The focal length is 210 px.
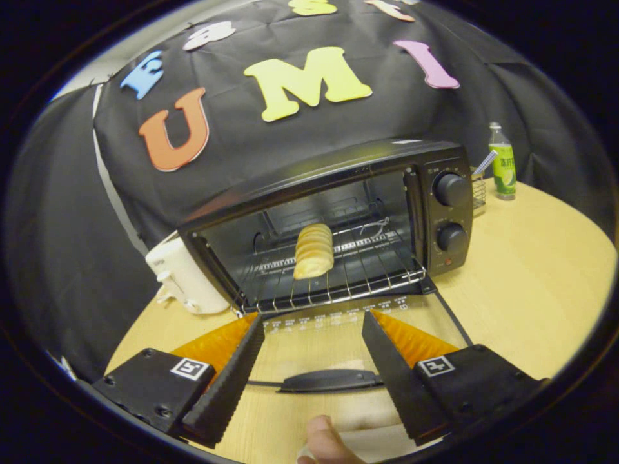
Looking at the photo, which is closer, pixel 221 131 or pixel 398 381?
pixel 398 381

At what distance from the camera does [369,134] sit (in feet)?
1.734

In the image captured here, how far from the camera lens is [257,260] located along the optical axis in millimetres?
326

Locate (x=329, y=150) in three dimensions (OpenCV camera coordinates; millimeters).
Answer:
(54, -263, 553)

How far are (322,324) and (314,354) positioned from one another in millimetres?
51

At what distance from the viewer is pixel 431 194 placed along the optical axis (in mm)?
163

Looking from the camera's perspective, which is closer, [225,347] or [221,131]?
[225,347]

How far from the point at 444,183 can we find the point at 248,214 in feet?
0.584

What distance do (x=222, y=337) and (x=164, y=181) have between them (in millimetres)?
745

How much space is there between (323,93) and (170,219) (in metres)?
0.709

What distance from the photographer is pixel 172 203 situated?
2.090 feet

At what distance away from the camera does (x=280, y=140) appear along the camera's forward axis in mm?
558

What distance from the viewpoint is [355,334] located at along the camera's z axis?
21.2cm

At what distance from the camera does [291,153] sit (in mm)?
566

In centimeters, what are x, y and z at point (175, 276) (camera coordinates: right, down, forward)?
(-21.1, 7.8, 27.8)

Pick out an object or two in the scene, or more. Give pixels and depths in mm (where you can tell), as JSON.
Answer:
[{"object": "wire rack", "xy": [360, 270]}, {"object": "small wire basket", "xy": [479, 191]}, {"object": "black toaster oven", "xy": [347, 212], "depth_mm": 392}, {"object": "white appliance", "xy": [182, 277], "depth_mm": 277}, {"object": "green bottle", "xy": [502, 164]}]

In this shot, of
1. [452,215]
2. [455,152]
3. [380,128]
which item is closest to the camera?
[455,152]

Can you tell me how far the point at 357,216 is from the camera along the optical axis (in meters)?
0.377
